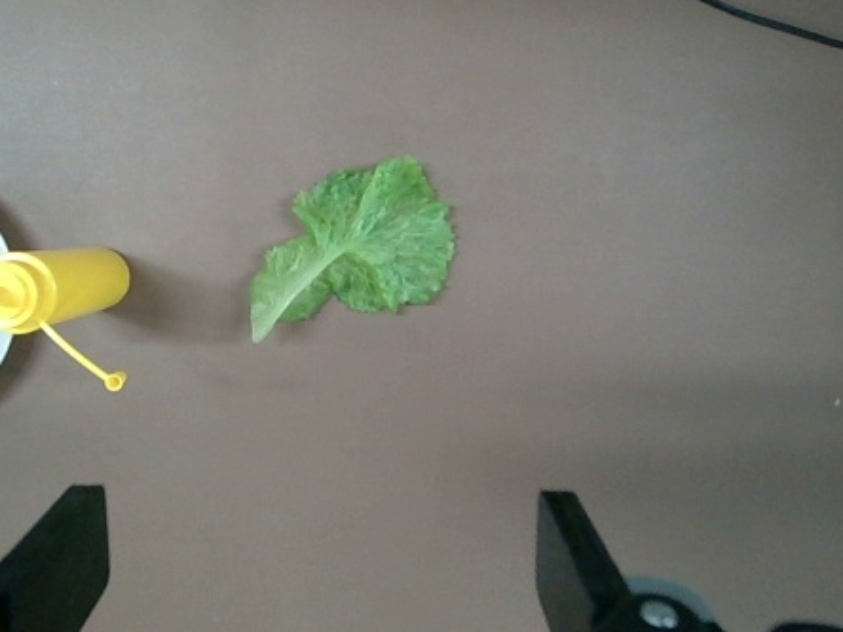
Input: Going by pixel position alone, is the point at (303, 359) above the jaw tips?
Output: yes
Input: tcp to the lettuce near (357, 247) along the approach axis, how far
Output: about 15.0 inches
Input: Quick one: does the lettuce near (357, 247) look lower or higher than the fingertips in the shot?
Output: higher
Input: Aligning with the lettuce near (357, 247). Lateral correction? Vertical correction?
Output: 0.0 inches right / 0.4 inches up
